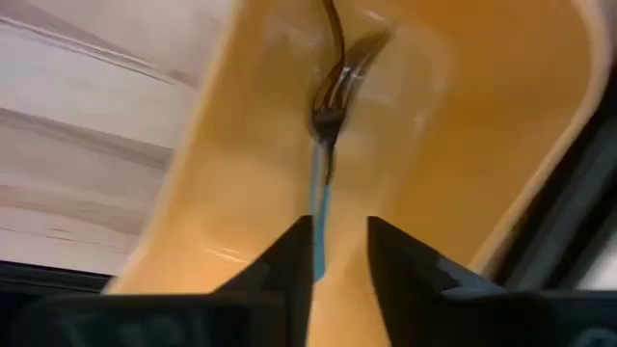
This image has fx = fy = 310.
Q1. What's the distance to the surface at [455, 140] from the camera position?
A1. 7.0 inches

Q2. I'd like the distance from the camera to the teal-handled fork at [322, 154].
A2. 7.7 inches

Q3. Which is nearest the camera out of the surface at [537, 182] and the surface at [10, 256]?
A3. the surface at [537, 182]

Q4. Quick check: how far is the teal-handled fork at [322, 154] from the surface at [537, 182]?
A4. 4.4 inches

